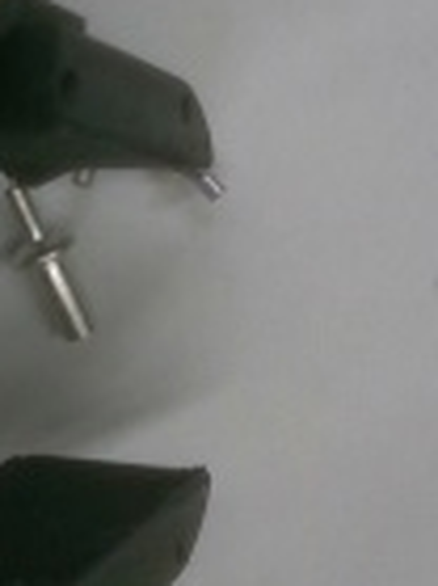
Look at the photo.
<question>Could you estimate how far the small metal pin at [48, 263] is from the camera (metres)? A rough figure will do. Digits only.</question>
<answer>0.12</answer>
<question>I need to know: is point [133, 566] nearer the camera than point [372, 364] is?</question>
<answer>Yes.</answer>
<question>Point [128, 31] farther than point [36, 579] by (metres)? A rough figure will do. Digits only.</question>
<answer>0.05</answer>
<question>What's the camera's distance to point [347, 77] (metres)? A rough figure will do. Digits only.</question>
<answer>0.12</answer>
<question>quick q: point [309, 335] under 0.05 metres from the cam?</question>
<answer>No.</answer>
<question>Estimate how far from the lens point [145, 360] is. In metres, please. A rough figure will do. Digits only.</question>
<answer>0.12</answer>
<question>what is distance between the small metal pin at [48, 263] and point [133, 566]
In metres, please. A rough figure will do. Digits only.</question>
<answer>0.05</answer>
